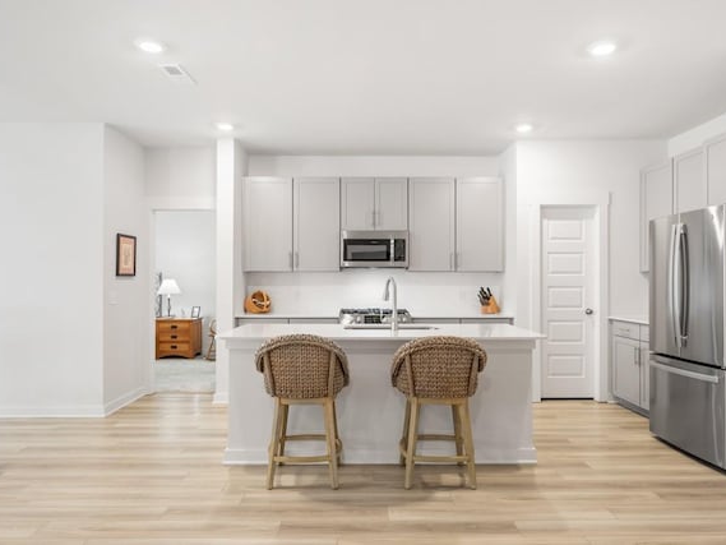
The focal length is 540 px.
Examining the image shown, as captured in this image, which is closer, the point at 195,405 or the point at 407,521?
the point at 407,521

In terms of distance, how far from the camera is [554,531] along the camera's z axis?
8.50ft

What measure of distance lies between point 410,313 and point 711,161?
313 centimetres

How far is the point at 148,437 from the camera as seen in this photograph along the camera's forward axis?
423cm

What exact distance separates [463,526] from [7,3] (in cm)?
349

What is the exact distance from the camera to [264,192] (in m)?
5.78

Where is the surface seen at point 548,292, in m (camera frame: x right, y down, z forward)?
(1.90, 0.21, 5.49)

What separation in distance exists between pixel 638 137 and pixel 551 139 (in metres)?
0.85

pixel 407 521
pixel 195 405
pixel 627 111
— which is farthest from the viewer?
pixel 195 405

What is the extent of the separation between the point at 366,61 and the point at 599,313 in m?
3.50

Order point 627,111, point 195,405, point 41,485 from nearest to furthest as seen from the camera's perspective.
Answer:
point 41,485 < point 627,111 < point 195,405

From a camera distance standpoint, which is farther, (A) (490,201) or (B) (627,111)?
(A) (490,201)

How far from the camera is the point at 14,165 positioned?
4936mm

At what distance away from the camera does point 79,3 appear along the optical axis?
2.77m

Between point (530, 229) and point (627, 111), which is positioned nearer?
point (627, 111)

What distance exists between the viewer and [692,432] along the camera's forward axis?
359 centimetres

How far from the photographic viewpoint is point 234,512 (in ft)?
9.27

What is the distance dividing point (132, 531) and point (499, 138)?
14.8ft

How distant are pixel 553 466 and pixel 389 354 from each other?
1.29 metres

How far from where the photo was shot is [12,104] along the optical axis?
439cm

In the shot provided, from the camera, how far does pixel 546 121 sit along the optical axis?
479 centimetres

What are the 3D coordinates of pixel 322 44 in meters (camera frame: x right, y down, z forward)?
(-0.24, -1.36, 3.23)

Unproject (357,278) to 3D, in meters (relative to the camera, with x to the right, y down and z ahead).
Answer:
(-0.06, 0.07, 6.10)
